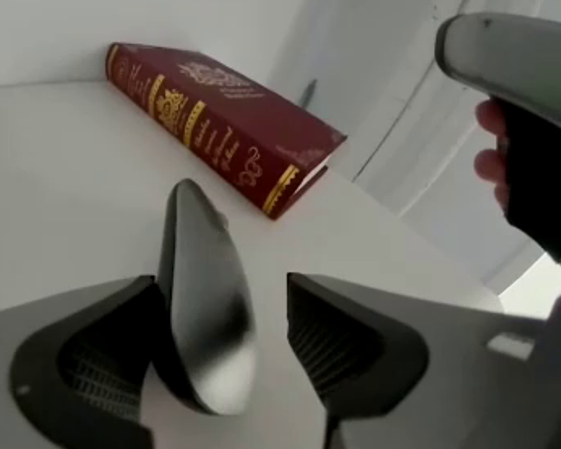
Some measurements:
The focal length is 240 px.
[request] Which one's nearer, the spot at pixel <347, 125> or the red book at <226, 132>?
[A] the spot at pixel <347, 125>
[B] the red book at <226, 132>
[reply] [B]
[request] Could you tell me how far apart the spot at pixel <278, 378> and the red book at <226, 132> really are?
[A] 11 inches
[B] 7 inches
[reply] [B]
[request] In this image, is the spot at pixel <278, 378> over 2 inches away from the camera?
[A] No
[B] Yes
[reply] [B]
[request] What's the distance from my viewpoint to the spot at pixel <17, 300>?
[A] 3 inches
[B] 2 inches
[reply] [A]
[request] Depth check: is the spot at pixel <86, 235> in front of the spot at pixel <294, 49> from the camera's point of view?
[A] Yes
[B] No
[reply] [A]
[request] what depth is the spot at pixel <23, 26> at
A rough figure will do.
[reply] 4 inches
[request] So how far away from us is the spot at pixel <355, 2> in this picture?
[A] 50 inches
[B] 23 inches
[reply] [B]
